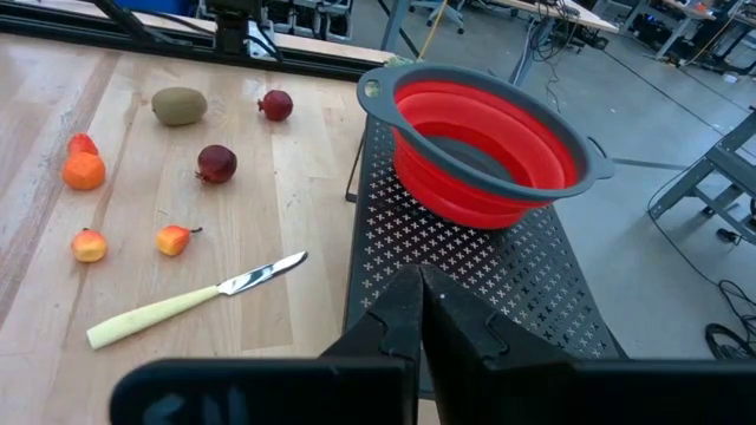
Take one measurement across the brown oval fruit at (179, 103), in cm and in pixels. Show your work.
True size ≈ 5.1 cm
Edge pixels: (179, 87), (179, 124)
Size in the image = 124 − 87 = 37 px
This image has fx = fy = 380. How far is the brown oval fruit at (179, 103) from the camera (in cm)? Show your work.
Depth = focal length × true size / size in the image = 380 × 5.1 / 37 = 52.4 cm
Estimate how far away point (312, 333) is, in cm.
39.0
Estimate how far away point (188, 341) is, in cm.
35.0
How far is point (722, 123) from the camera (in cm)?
447.5
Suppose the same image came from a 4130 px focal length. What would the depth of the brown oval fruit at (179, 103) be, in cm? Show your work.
Depth = focal length × true size / size in the image = 4130 × 5.1 / 37 = 569.3 cm
